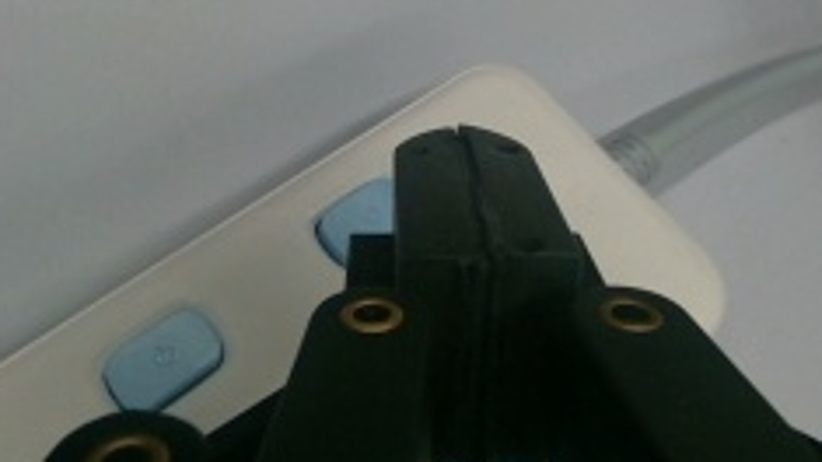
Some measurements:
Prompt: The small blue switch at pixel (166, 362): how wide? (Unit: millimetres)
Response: 12 millimeters

